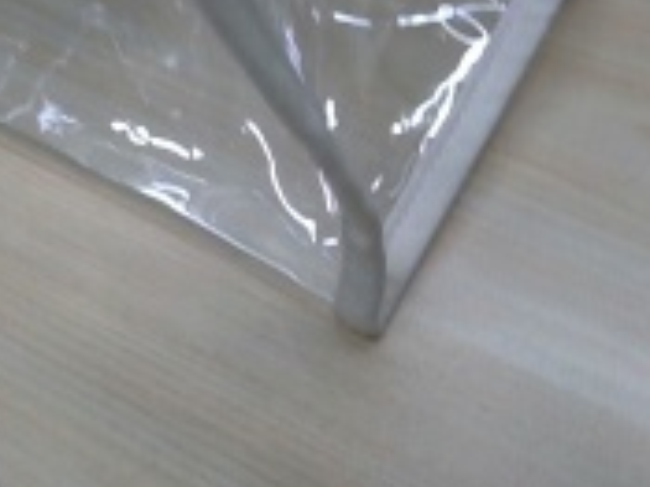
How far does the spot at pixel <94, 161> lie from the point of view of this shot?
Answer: Around 0.196 m.
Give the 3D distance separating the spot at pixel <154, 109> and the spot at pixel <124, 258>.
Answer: About 0.044 m apart.
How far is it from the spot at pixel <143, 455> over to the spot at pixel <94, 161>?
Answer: It comes to 0.077 m.
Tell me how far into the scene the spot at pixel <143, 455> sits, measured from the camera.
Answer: It's about 0.155 m away.
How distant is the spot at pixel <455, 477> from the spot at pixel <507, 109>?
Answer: It's about 0.091 m.
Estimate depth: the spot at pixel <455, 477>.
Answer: About 0.150 m from the camera.
